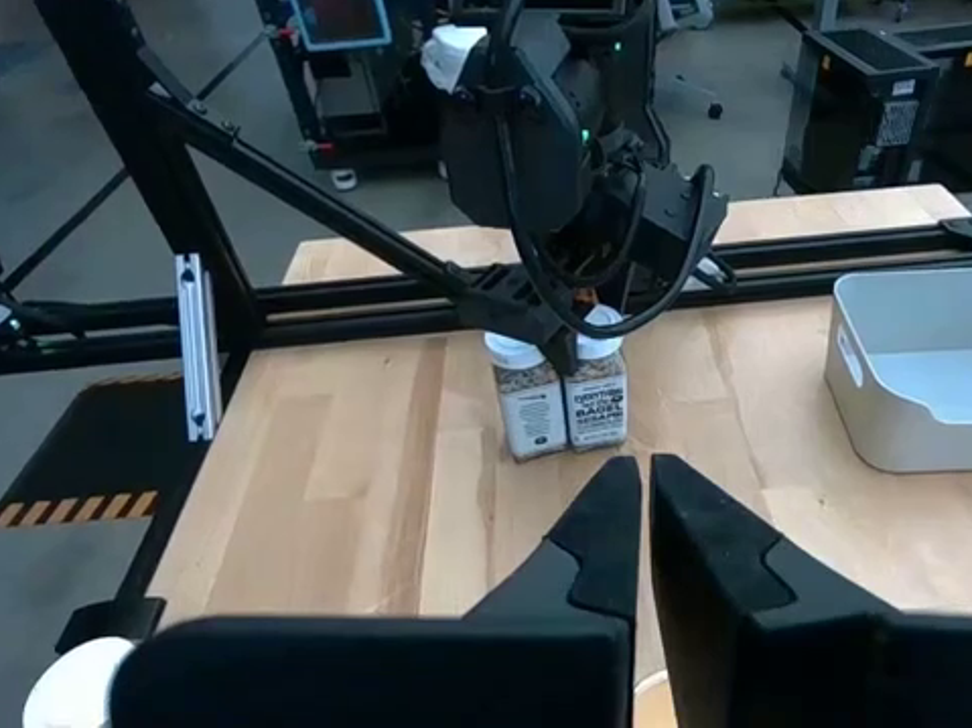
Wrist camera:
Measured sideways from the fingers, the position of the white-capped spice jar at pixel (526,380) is 45 millimeters left.
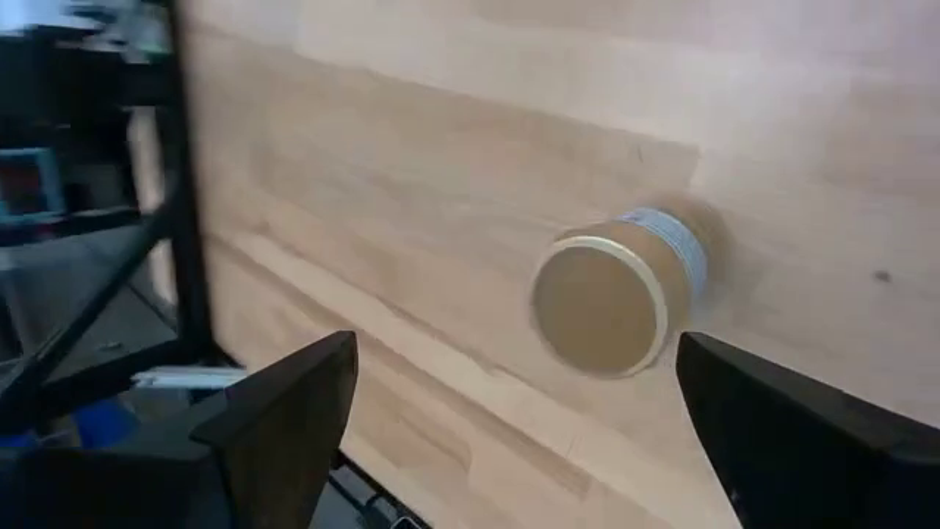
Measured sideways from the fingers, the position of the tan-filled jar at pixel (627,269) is 44 millimeters right.
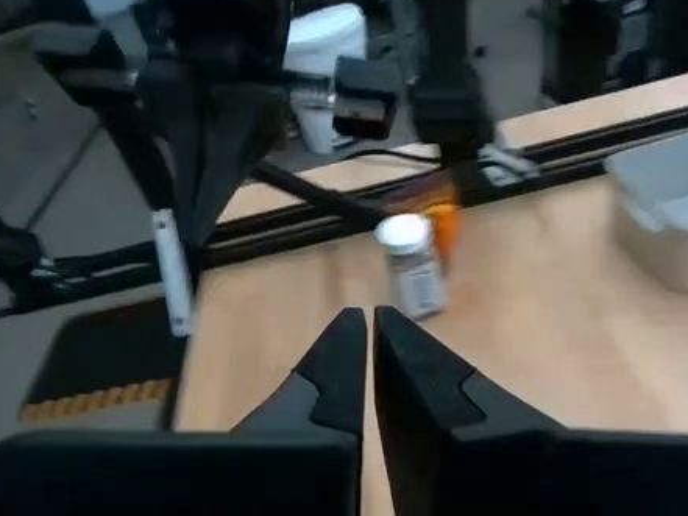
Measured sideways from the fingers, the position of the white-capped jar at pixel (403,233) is 67 millimeters right.
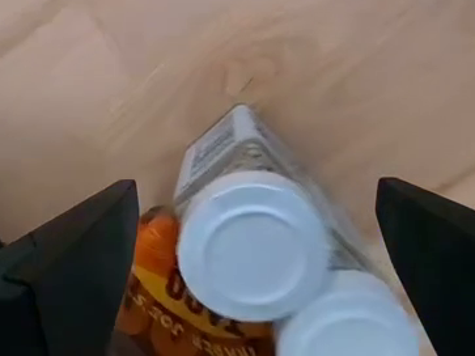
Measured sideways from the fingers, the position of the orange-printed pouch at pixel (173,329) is 23 millimeters left.
